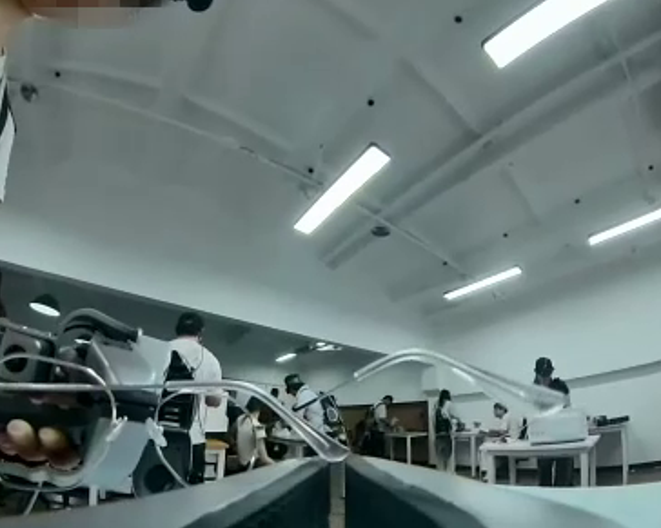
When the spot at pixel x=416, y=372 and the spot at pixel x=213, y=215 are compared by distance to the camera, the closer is the spot at pixel x=213, y=215.
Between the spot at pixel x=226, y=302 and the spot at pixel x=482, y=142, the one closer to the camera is the spot at pixel x=482, y=142.
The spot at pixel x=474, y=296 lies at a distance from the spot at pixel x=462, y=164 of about 2.98 metres.
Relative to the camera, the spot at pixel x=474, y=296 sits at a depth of 4.97 metres.
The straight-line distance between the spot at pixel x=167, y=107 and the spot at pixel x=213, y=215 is 1.50 metres.
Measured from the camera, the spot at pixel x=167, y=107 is 2.71 metres away.
